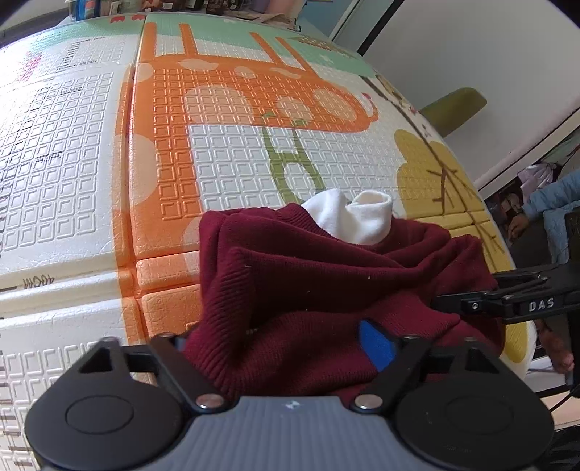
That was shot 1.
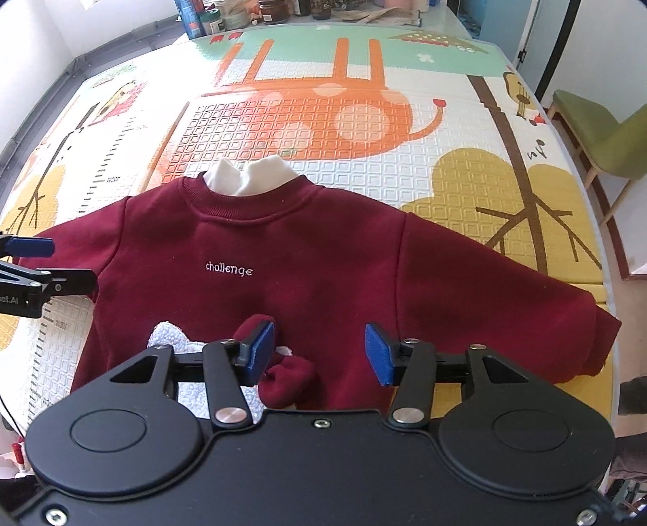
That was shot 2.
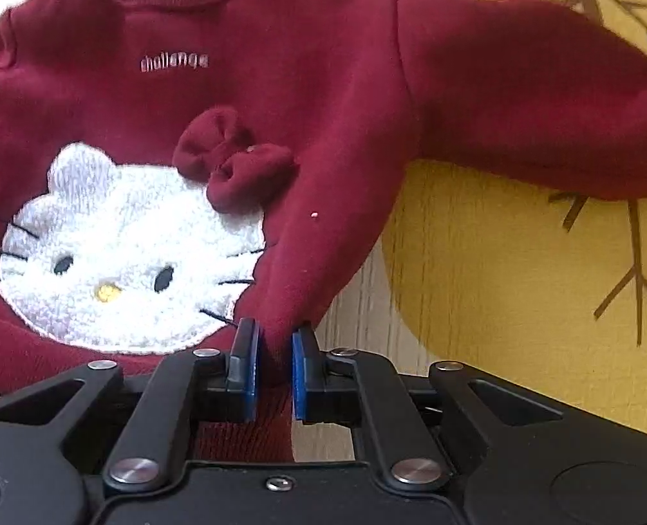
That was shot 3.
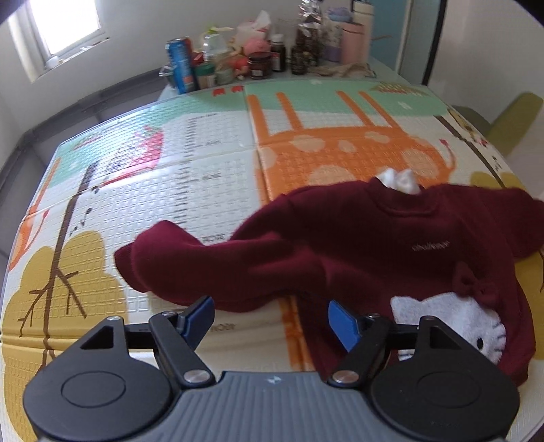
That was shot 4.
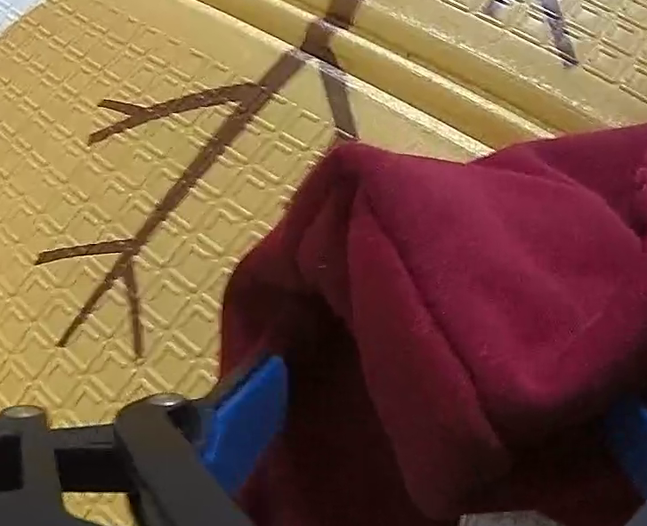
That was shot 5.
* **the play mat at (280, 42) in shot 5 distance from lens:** 283 millimeters.
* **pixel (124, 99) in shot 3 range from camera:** 268 millimeters.
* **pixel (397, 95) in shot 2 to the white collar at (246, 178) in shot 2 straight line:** 270 millimeters.
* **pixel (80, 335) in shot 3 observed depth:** 225 millimeters.
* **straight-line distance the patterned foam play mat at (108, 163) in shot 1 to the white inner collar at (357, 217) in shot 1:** 207 millimeters.
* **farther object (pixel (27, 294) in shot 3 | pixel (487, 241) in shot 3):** Pixel (487, 241) in shot 3.
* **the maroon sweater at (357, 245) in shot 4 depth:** 266 millimeters.
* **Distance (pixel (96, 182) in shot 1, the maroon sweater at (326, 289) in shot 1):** 186 millimeters.
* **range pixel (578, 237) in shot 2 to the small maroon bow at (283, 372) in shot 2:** 375 millimeters.
